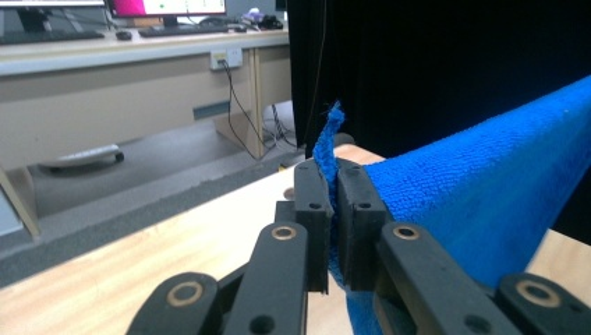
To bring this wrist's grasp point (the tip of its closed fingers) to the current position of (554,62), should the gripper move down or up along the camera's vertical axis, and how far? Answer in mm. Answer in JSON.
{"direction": "up", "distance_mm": 316}

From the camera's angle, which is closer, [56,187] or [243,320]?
[243,320]

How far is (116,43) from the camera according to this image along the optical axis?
4.163 ft

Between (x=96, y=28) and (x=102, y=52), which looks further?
(x=96, y=28)

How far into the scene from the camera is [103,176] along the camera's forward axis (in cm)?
168.7

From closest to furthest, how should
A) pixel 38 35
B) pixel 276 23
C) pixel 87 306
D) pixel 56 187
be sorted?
pixel 87 306, pixel 38 35, pixel 56 187, pixel 276 23

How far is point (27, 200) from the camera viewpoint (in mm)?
1325

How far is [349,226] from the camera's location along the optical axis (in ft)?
0.264

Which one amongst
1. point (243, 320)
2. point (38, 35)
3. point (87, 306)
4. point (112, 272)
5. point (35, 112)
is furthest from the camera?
point (38, 35)

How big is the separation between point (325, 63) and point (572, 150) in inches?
57.51

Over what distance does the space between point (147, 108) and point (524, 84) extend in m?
1.486

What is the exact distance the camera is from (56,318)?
1.161ft

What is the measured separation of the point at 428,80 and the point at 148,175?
1.505m

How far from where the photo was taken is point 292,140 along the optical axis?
6.834ft

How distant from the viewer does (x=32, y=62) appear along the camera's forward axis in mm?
1073

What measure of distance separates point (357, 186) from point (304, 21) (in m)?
1.569

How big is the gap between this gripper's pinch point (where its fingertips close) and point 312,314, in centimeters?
30.0

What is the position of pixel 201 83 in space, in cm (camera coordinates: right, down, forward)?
(-47.7, -42.6, 152.1)

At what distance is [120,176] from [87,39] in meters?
0.713

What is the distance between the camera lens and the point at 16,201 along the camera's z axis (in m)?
1.196

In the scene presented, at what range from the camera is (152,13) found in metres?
1.511

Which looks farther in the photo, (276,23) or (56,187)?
(276,23)

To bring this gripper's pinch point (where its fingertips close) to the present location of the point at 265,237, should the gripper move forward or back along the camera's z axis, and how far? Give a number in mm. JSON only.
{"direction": "back", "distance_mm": 44}

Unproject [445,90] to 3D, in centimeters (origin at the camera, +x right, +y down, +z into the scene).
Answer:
(58.1, -30.2, 117.2)

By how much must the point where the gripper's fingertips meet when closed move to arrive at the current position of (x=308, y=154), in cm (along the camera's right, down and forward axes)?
(6.2, -8.3, 160.3)

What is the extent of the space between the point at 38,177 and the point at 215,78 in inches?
45.01

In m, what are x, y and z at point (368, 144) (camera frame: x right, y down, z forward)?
(0.384, -0.122, 1.600)
